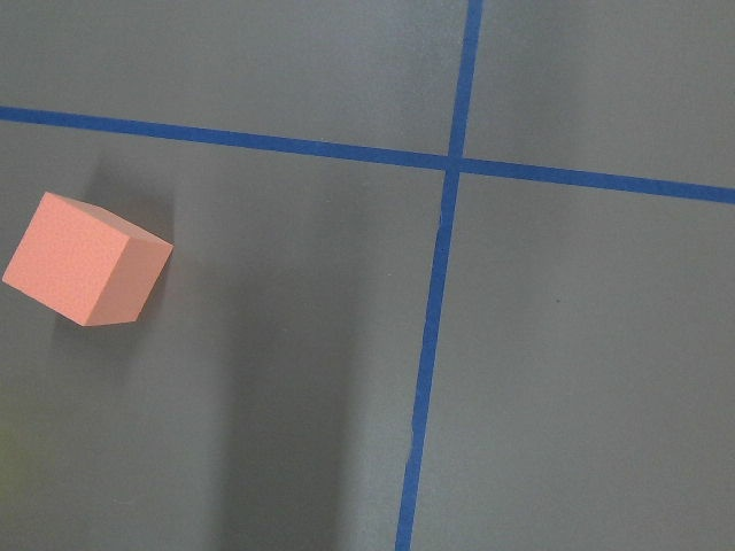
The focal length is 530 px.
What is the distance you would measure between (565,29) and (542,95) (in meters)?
0.048

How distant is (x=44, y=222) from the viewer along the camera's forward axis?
315 millimetres

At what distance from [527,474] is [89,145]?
38.5 centimetres

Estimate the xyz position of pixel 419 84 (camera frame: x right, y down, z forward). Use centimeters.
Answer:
(3.6, -13.1, 36.7)

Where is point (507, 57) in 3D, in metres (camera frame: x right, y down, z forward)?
(0.096, -0.148, 0.363)

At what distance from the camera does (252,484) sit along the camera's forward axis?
14.55 inches

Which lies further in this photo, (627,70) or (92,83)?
(92,83)

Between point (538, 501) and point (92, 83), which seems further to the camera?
point (92, 83)

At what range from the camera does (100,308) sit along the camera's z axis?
321 mm

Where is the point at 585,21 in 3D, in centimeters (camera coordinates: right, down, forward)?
(14.8, -17.2, 36.0)

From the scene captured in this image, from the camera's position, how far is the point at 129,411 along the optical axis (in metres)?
0.376

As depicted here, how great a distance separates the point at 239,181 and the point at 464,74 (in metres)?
0.174

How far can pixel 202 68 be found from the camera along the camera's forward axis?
0.377 meters

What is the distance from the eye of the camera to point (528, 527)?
357mm

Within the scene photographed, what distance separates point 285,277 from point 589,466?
9.56 inches

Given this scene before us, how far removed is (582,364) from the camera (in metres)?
0.356

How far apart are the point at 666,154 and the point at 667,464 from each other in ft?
0.680

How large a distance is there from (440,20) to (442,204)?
12.9 cm

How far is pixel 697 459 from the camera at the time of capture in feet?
1.150

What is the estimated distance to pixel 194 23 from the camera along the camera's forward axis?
14.90 inches
